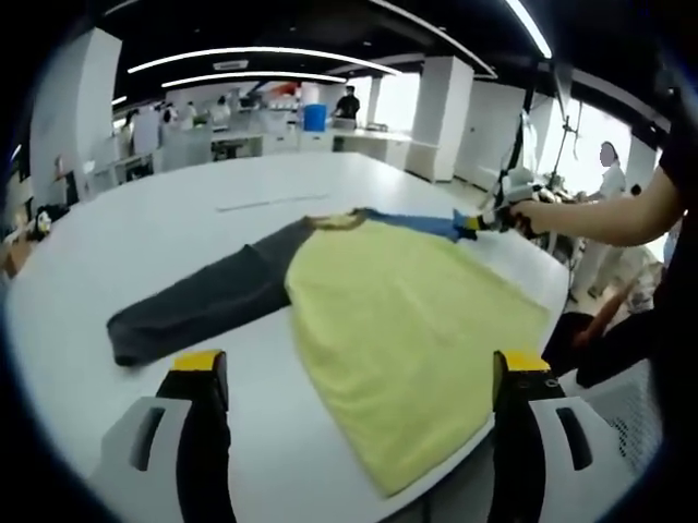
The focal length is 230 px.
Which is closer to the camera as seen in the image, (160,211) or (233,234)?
(233,234)

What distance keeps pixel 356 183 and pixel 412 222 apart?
11.00 inches

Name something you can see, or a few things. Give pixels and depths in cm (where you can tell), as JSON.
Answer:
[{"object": "dark grey sleeve", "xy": [202, 305], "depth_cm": 22.6}, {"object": "table", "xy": [142, 223]}]

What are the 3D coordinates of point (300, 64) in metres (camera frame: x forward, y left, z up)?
(4.756, 1.639, 5.424)

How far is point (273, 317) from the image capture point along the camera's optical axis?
0.242 metres

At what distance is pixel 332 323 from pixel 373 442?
136 mm

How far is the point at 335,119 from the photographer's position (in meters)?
3.306

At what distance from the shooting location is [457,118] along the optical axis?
12.220 ft

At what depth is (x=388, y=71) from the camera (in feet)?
15.022

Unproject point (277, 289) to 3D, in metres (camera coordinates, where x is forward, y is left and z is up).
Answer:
(0.273, 0.100, -0.041)

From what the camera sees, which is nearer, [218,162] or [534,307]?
[534,307]

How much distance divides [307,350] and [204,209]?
1.392ft

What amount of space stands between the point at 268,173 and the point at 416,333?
2.247 feet

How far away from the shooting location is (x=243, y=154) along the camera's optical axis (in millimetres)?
3596

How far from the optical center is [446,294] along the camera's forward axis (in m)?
0.309

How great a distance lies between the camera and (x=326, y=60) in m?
4.621

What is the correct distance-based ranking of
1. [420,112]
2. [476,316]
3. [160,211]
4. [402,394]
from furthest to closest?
[420,112] → [160,211] → [476,316] → [402,394]

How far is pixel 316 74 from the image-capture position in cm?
507.8
